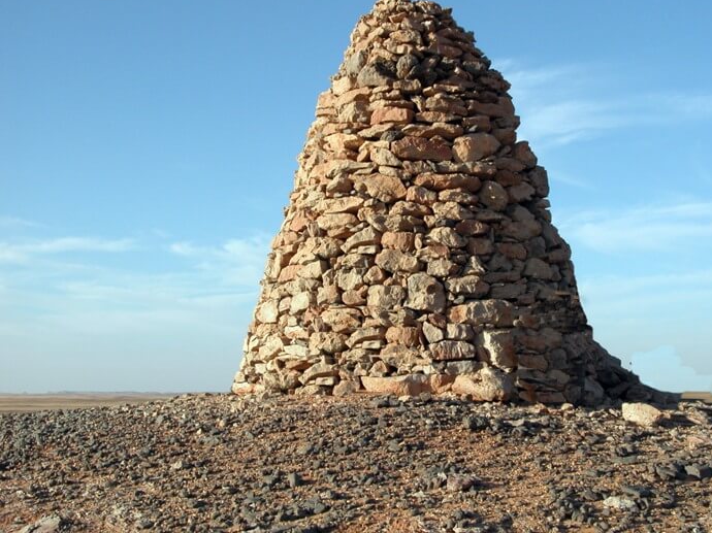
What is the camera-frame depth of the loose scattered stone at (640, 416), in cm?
836.7
